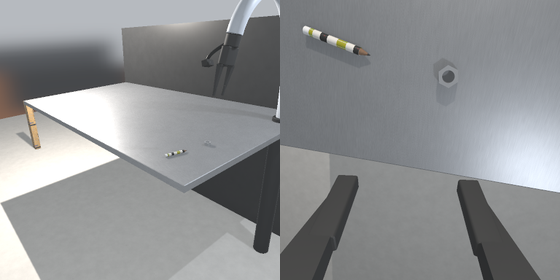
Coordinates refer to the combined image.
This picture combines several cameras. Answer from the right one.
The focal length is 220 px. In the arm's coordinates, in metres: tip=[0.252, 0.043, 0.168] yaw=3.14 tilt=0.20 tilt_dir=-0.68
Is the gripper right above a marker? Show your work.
Marker: pixel (334, 41)
Where the gripper would land: (434, 106)
Gap right in the image ≈ -0.145 m
Gap up in the image ≈ 0.085 m
Image right, in the arm's axes = (cos(yaw), sin(yaw)) = (cos(3.14), sin(3.14)) = (-1.000, 0.002)
Image up, in the arm's axes = (-sin(yaw), cos(yaw)) = (-0.002, -1.000)
Move = gap right × image right + gap up × image up = -0.145 × (-1.000, 0.002) + 0.085 × (-0.002, -1.000) = (0.145, -0.085) m
Target = tip + move = (0.252, 0.043) + (0.145, -0.085) = (0.397, -0.042) m
Distance to move = √(0.145² + (-0.085)²) = 0.168 m
Lined up (within 0.02 m)? 0.168 ≥ 0.02, so no
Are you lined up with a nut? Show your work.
Nut: pixel (450, 83)
Where the gripper would land: (434, 106)
Gap right in the image ≈ 0.018 m
Gap up in the image ≈ 0.035 m
Image right, in the arm's axes = (cos(yaw), sin(yaw)) = (cos(3.14), sin(3.14)) = (-1.000, 0.002)
Image up, in the arm's axes = (-sin(yaw), cos(yaw)) = (-0.002, -1.000)
Move = gap right × image right + gap up × image up = 0.018 × (-1.000, 0.002) + 0.035 × (-0.002, -1.000) = (-0.018, -0.035) m
Target = tip + move = (0.252, 0.043) + (-0.018, -0.035) = (0.234, 0.008) m
Distance to move = √((-0.018)² + (-0.035)²) = 0.039 m
Lined up (within 0.02 m)? 0.039 ≥ 0.02, so no
